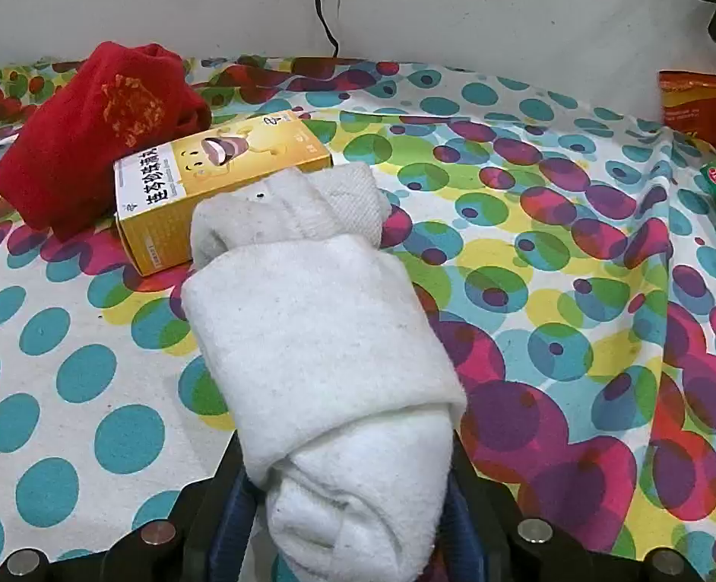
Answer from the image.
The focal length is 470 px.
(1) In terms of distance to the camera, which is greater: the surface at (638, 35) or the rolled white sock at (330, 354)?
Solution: the surface at (638, 35)
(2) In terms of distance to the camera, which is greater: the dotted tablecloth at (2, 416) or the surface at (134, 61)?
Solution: the surface at (134, 61)
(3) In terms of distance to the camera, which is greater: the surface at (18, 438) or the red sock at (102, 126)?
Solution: the red sock at (102, 126)
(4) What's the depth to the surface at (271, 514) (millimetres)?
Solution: about 86 mm
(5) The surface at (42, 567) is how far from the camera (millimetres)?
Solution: about 57 mm
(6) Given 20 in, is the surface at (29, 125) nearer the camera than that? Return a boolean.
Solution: true
